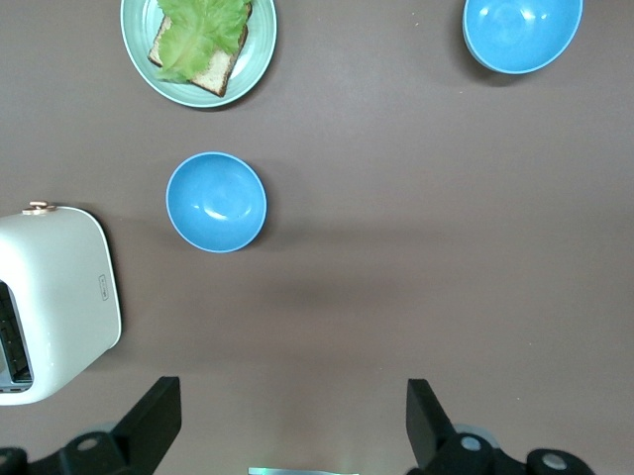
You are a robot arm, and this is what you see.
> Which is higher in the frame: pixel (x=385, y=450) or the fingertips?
the fingertips
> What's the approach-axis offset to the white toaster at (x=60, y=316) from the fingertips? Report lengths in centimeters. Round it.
30 centimeters
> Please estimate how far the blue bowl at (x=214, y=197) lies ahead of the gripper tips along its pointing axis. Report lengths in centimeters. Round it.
40 centimeters
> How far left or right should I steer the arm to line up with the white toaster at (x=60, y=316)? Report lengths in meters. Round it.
0.31 meters left
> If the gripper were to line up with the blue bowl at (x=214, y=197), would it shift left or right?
left
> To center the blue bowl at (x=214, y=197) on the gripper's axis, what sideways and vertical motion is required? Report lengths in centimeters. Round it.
14 centimeters left, then 9 centimeters up
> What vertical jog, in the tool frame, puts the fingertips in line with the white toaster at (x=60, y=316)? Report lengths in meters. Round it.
0.05 meters down
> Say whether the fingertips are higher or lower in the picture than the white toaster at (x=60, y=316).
lower
